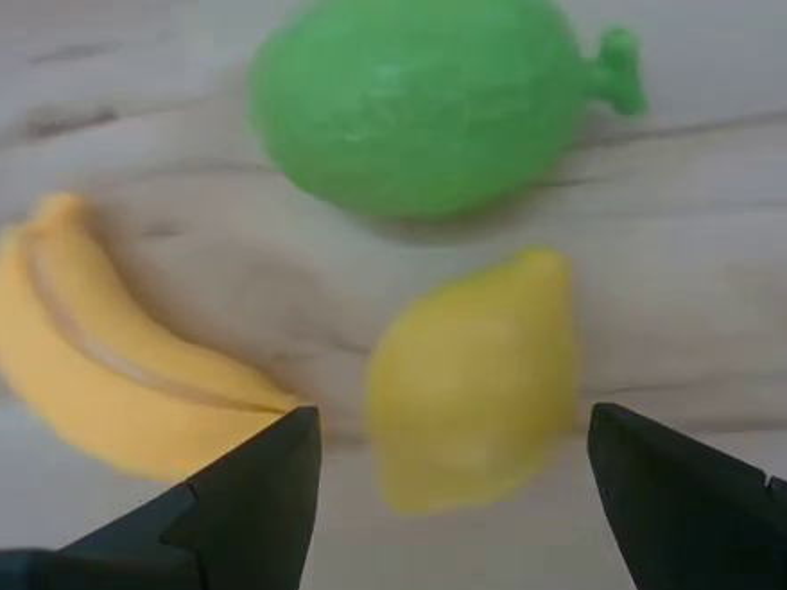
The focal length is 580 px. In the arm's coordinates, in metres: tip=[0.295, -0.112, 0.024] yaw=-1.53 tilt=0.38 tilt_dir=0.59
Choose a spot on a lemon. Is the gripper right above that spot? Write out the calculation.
Lemon: at (475, 375)
Where the gripper would land: (461, 423)
Error right in the picture ≈ 0.003 m
Error up in the picture ≈ 0.009 m
Picture right, in the arm's axes = (cos(yaw), sin(yaw)) = (cos(-1.53), sin(-1.53)) = (0.041, -0.999)
Picture up, in the arm's axes = (-sin(yaw), cos(yaw)) = (0.999, 0.041)
Move = error right × picture right + error up × picture up = 0.003 × (0.041, -0.999) + 0.009 × (0.999, 0.041) = (0.009, -0.003) m
Target = tip + move = (0.295, -0.112) + (0.009, -0.003) = (0.304, -0.115) m
Length of the move = √(0.009² + (-0.003)²) = 0.009 m
Lined up (within 0.02 m)? 0.009 < 0.02, so yes
